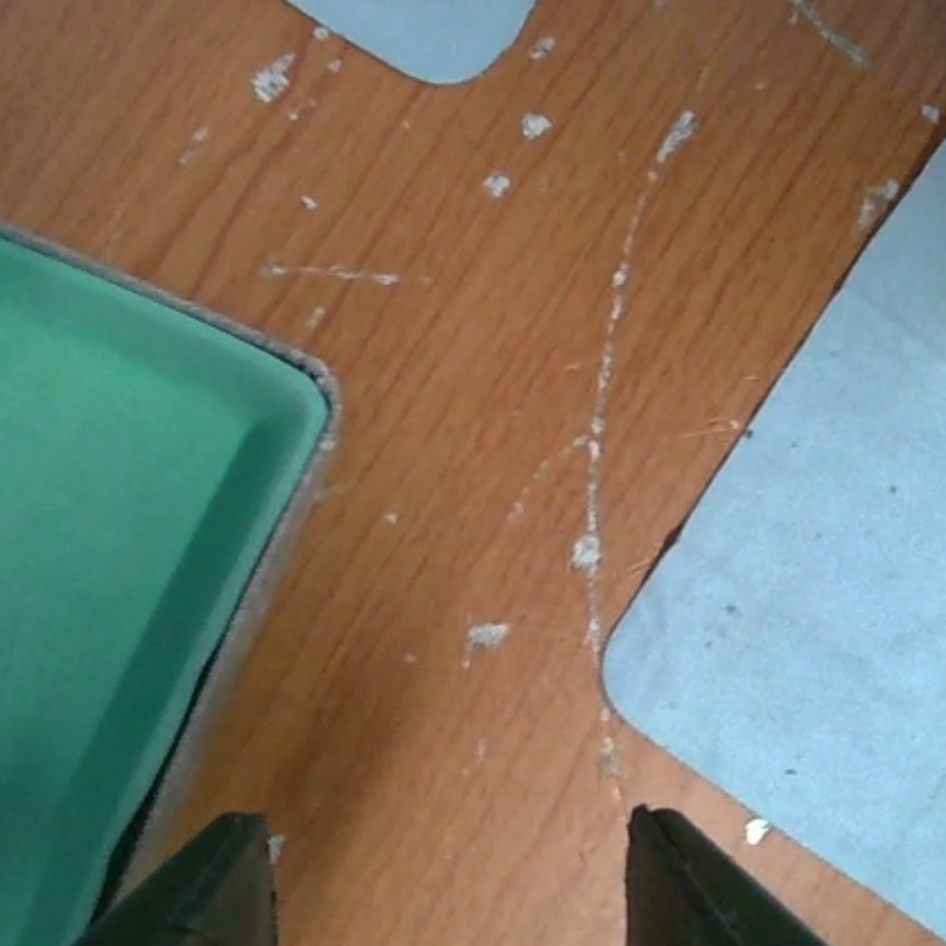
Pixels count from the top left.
Question: Give the lateral move that would center the gripper on the green-lined case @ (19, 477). Tell me briefly.
Answer: Best guess: 6.6 cm to the left.

Question: In the left-right direction, how far is the light-blue cloth @ (897, 635) from the fingers? Tell me briefly.
Answer: About 7.7 cm to the right, I think.

Question: What is the distance between the camera and the green-lined case? Answer in a sentence.
Answer: It's roughly 13.5 cm from the lens.

Question: Teleop check — nudging the hand 3.4 cm forward, would it still be short of the light-blue cloth @ (897, 635)?
Answer: yes

